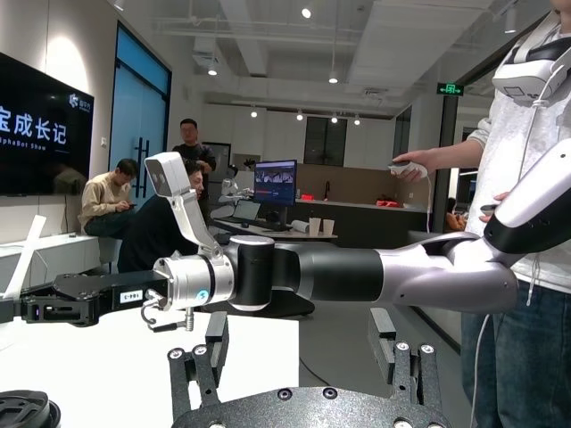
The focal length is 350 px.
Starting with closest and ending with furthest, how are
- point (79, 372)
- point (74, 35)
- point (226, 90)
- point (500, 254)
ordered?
point (500, 254) → point (79, 372) → point (74, 35) → point (226, 90)

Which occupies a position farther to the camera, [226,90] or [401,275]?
[226,90]

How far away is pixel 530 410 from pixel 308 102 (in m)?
5.779

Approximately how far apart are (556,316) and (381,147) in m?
5.690

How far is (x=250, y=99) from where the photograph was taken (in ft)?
19.684

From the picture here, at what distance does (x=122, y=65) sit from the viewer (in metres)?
3.511

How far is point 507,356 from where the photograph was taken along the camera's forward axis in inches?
31.81

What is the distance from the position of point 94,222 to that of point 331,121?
434.7 centimetres

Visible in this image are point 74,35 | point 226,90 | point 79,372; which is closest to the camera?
point 79,372

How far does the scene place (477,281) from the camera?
1.354ft

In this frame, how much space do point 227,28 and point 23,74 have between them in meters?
2.743

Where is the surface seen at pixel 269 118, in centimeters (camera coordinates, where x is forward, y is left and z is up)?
(603.5, 25.5, 168.4)

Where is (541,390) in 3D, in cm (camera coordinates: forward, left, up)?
(76.9, -56.7, -38.7)

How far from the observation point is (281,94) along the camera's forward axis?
6.010 meters

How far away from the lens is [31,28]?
7.890ft

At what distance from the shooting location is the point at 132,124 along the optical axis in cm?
378.5

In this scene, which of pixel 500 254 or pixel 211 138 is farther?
pixel 211 138

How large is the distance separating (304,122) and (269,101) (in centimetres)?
69.8

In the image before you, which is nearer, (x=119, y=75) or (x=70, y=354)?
(x=70, y=354)

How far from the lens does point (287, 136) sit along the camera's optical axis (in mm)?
6065

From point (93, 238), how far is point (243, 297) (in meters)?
2.845

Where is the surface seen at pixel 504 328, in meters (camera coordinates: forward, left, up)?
(0.812, -0.513, -0.263)

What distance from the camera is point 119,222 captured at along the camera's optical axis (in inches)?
111.34
